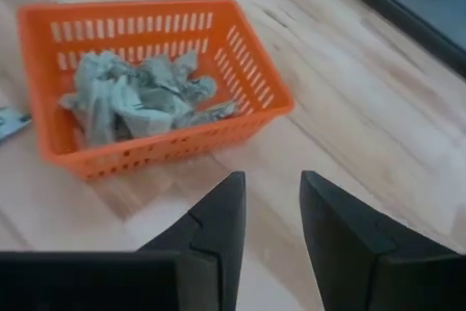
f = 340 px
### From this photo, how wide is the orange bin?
152 millimetres

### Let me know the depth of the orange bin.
253 millimetres

